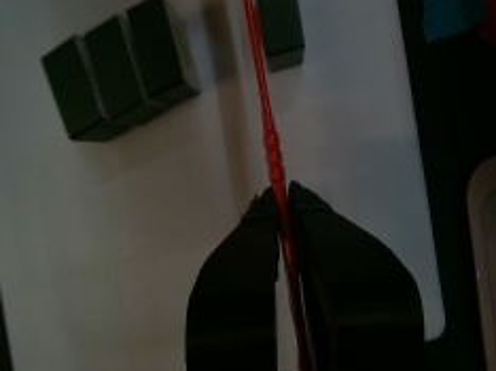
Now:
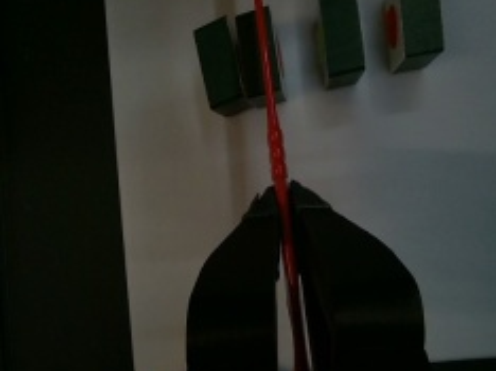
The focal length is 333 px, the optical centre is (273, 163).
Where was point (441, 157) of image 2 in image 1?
[329, 151]
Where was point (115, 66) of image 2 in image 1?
out of view
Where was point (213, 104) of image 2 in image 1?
[73, 134]
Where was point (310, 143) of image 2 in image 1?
[195, 155]
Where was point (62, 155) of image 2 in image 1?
out of view
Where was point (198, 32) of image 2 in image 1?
[47, 59]
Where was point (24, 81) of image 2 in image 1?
out of view
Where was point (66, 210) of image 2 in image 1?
out of view
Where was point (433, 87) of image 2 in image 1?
[315, 79]
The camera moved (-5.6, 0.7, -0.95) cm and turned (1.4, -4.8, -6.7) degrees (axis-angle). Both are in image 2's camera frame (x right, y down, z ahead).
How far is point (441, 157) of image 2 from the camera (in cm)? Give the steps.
In image 1: (329, 151)
Lens distortion: small
Corrected for the turn = (329, 151) rotated by (-1.4, 4.8, 6.7) degrees = (359, 167)
Disparity in x = 359 − 441 = -82 px
Pixels from centre = 359 − 273 = 86 px
Depth = (focal length × move right − pixels from centre × move ahead) / disparity = (333 × (-5.6) − 86 × (-0.95)) / (-82) = (-1864.8 − (-81.7)) / (-82) = -1783.1 / (-82) = 21.7 cm
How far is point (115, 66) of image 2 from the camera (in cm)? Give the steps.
In image 1: out of view, so can't triangulate
Depth ≈ 24.5 cm
